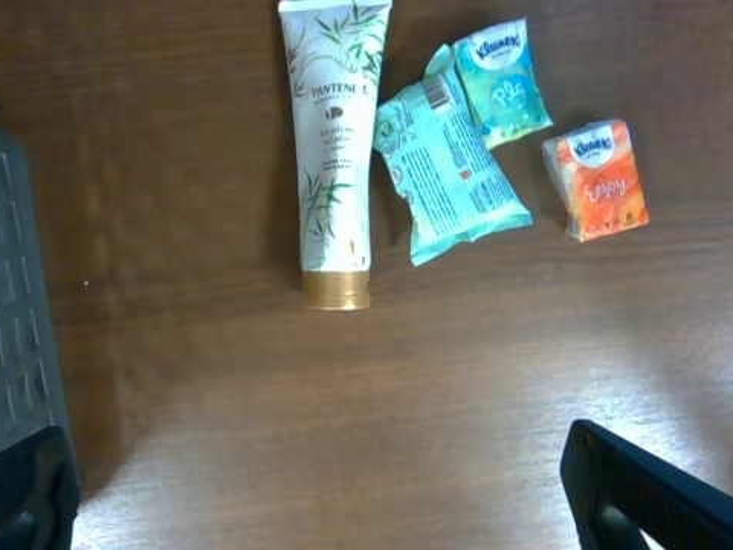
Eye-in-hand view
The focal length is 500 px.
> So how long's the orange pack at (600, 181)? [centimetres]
7.6 centimetres
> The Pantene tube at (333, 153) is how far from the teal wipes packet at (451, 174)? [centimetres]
7.9 centimetres
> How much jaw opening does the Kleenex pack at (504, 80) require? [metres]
0.046 metres
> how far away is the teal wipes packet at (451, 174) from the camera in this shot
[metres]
0.326 metres
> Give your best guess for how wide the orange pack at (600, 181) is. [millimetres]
54 millimetres
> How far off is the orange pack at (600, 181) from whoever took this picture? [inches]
13.3 inches
